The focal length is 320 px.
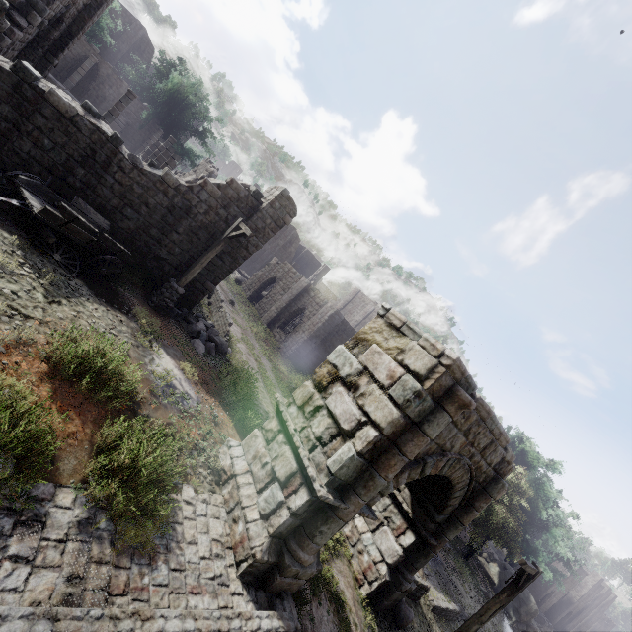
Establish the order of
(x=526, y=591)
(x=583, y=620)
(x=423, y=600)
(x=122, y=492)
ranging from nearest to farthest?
(x=122, y=492)
(x=423, y=600)
(x=526, y=591)
(x=583, y=620)

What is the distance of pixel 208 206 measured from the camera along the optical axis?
13.0 meters

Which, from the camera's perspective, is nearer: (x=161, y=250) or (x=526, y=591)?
(x=161, y=250)

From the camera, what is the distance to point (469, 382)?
6.77 meters

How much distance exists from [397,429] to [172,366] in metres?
6.86

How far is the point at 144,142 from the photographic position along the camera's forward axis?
3431 centimetres

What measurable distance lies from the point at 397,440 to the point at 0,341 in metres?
7.60

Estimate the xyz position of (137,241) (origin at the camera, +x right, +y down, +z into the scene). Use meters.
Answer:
(-7.02, -2.94, 12.45)

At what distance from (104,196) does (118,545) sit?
11.0 meters

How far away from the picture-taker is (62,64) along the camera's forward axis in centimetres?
2881

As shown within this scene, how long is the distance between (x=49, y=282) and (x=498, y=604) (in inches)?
605

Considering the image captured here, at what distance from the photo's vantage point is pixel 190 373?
997cm

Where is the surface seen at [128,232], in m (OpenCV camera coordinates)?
(-7.20, -3.21, 12.16)

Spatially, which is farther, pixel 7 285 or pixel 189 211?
pixel 189 211

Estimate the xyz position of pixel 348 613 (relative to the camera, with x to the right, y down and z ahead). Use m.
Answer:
(0.87, 8.04, 8.53)

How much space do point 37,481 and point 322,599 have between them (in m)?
7.32

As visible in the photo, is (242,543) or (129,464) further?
(242,543)

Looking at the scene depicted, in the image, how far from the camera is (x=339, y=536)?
1024 cm

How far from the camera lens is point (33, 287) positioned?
696cm

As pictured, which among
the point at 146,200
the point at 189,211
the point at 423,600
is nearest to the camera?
the point at 146,200

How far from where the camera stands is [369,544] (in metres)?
10.3

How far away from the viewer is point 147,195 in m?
11.8

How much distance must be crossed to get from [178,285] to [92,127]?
563 centimetres
